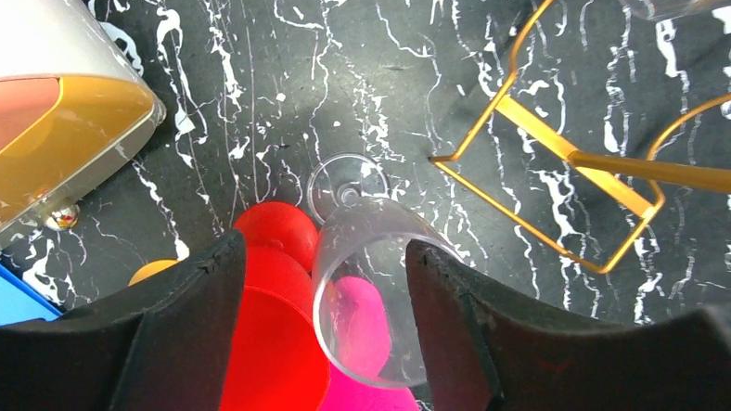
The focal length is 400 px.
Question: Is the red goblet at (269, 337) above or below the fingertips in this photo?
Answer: below

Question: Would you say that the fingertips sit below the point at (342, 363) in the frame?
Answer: no

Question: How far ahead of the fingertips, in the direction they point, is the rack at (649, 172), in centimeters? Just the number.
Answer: 6.3

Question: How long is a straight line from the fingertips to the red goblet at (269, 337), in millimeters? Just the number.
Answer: 104

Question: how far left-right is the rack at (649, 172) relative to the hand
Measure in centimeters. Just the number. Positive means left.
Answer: -17.4

